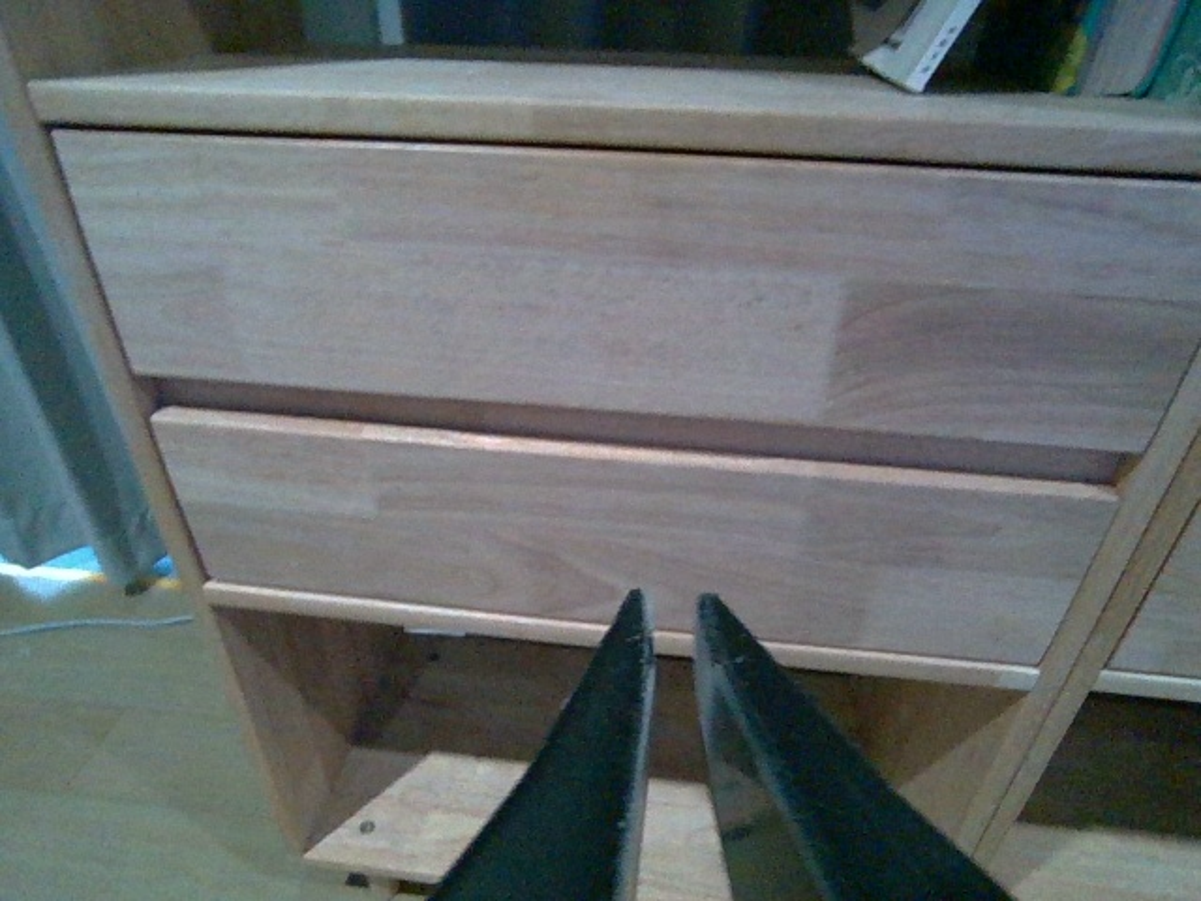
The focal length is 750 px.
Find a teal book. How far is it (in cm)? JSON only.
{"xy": [1126, 38], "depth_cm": 37.1}
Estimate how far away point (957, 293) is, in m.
0.345
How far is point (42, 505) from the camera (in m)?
1.119
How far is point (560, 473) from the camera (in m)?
0.428
